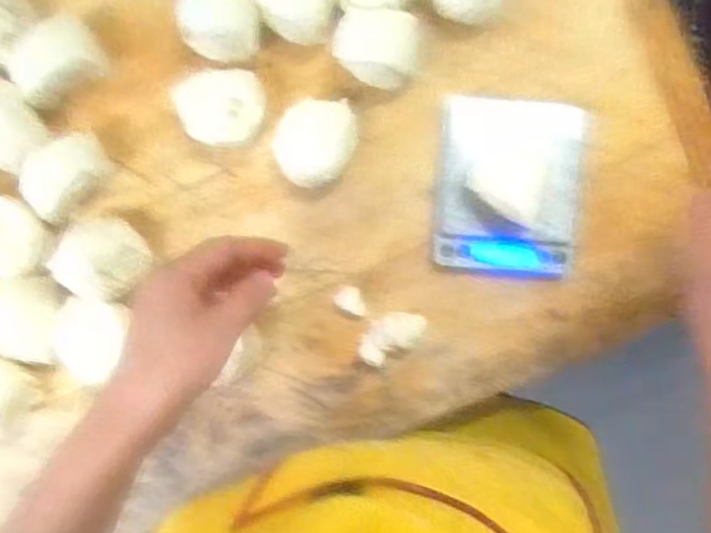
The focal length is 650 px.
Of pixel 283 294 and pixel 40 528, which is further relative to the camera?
pixel 283 294

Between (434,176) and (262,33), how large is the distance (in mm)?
166

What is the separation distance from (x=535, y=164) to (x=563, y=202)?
0.118 ft

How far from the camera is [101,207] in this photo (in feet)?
1.664

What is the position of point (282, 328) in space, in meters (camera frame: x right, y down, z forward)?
(-0.058, 0.049, 0.513)

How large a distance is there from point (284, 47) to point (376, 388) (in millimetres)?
270

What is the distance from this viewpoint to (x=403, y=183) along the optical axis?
0.508 metres

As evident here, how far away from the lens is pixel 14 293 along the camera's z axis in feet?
1.617

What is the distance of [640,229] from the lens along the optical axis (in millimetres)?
488

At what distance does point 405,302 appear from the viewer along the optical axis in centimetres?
50.6

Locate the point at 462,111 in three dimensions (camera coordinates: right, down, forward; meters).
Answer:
(0.080, -0.115, 0.481)

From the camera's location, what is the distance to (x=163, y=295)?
33.8 cm

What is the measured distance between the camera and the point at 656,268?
0.489 meters

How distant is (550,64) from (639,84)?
0.067m

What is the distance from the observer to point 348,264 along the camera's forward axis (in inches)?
20.03

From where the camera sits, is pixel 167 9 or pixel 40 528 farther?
pixel 167 9

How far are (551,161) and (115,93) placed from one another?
330 millimetres

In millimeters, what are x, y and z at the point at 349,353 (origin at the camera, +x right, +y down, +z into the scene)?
(-4, 69, 514)

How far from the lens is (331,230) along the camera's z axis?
0.511 meters
